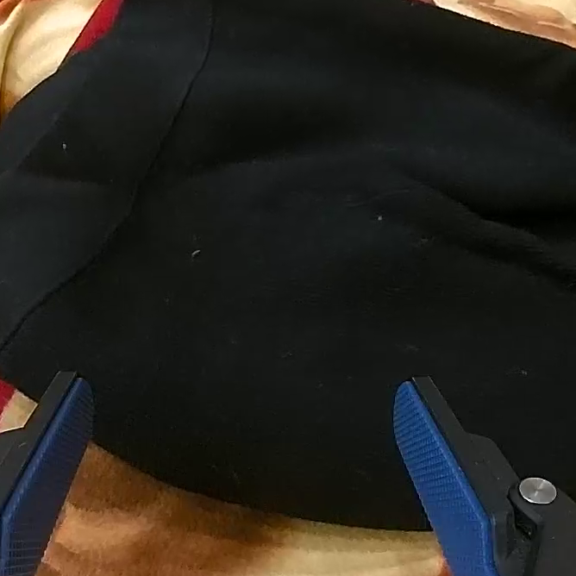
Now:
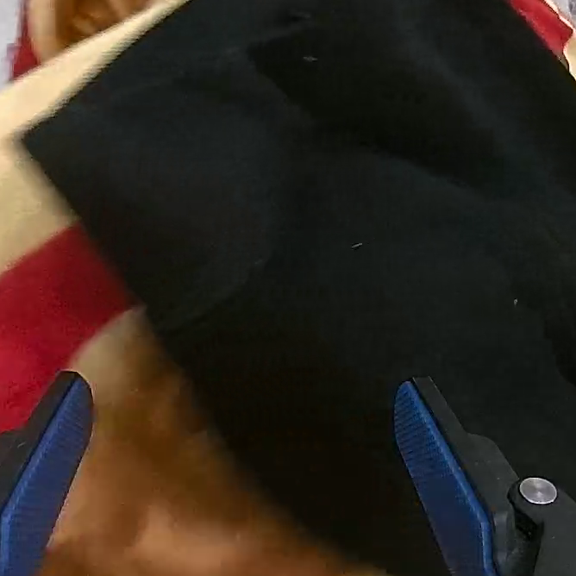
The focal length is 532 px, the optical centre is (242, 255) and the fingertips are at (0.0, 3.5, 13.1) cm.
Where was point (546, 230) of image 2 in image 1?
[402, 138]
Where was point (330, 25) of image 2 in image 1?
[88, 104]
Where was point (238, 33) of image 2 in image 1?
[7, 157]
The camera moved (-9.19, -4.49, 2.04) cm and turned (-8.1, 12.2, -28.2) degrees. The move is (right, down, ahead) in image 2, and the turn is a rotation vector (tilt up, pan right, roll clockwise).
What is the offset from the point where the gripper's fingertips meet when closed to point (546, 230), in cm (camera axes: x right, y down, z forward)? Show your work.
Match in image 1: (402, 138)
Lens distortion: too large to triangulate
Depth by eye ≈ 22.0 cm
Right of the camera ≈ 14.3 cm
Down from the camera ≈ -1.1 cm
From the fingertips = (right, down, depth) - fingertips = (14.3, -1.1, 22.0) - (0.0, 3.5, 13.1) = (14.3, -4.6, 8.9) cm
Between the fingers? no
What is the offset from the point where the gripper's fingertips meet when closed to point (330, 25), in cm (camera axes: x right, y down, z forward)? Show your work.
Match in image 1: (88, 104)
Lens distortion: large, but it has little effect on this depth
Corrected for the turn = (88, 104) rotated by (8.1, -12.2, 28.2) degrees = (72, -87)
Disparity in x = 72 - 330 = -258 px
Pixels from centre = 72 - 242 = -170 px
Depth = (focal length × move right - pixels from centre × move ahead) / disparity = (532 × (-9.19) - (-170) × 2.04) / (-258) = (-4889.08 - (-346.8)) / (-258) = -4542.28 / (-258) = 17.6 cm
Right of the camera ≈ 3.2 cm
Down from the camera ≈ -8.2 cm
From the fingertips = (right, down, depth) - fingertips = (3.2, -8.2, 17.6) - (0.0, 3.5, 13.1) = (3.2, -11.7, 4.5) cm
Between the fingers? no
